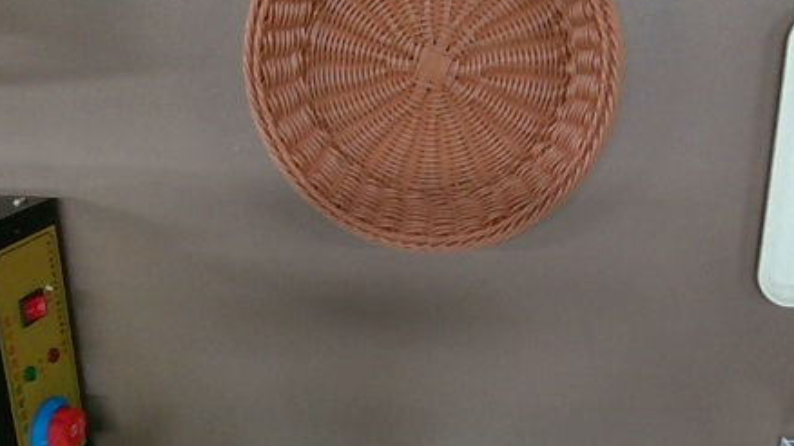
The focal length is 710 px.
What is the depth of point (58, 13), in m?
0.595
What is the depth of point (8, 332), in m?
0.578
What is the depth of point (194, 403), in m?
0.704
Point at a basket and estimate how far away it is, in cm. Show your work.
Location: (435, 48)
Opposite edges: (245, 56), (620, 56)
Span in the image = 620 − 245 = 375 px
Actual span ≈ 28.8 cm
Depth = focal length × actual span ÷ span in the image = 710 × 28.8 ÷ 375 = 54.5 cm
